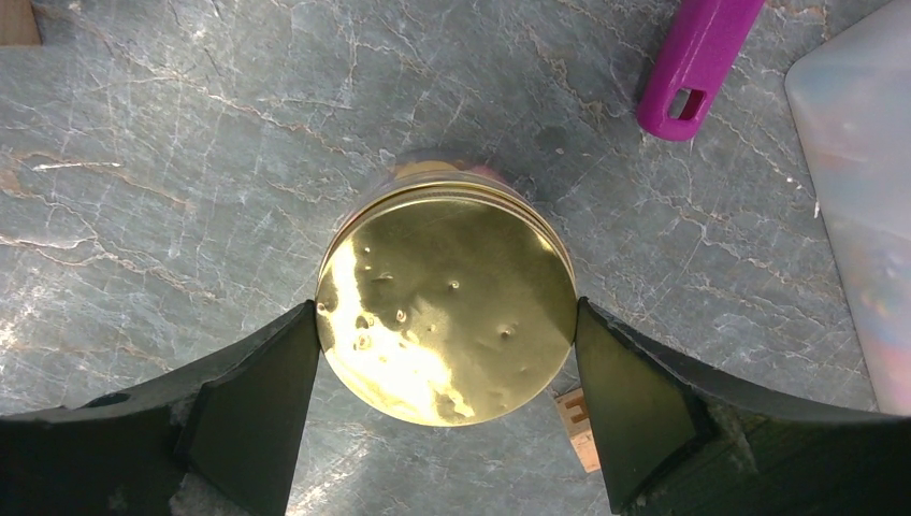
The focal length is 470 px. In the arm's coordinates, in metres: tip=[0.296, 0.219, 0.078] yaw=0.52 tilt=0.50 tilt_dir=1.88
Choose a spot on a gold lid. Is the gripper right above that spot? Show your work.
Gold lid: pixel (447, 289)
Going straight down, the gripper lands at: (448, 311)
Gap right in the picture ≈ -0.001 m
Gap up in the picture ≈ 0.011 m
Picture right, in the arm's axes = (cos(yaw), sin(yaw)) = (cos(0.52), sin(0.52)) = (0.868, 0.497)
Picture up, in the arm's axes = (-sin(yaw), cos(yaw)) = (-0.497, 0.868)
Move = gap right × picture right + gap up × picture up = -0.001 × (0.868, 0.497) + 0.011 × (-0.497, 0.868) = (-0.006, 0.009) m
New position = tip + move = (0.296, 0.219) + (-0.006, 0.009) = (0.290, 0.228) m
Length of the move = √((-0.006)² + 0.009²) = 0.011 m
Lined up (within 0.02 m)? 0.011 < 0.02, so yes
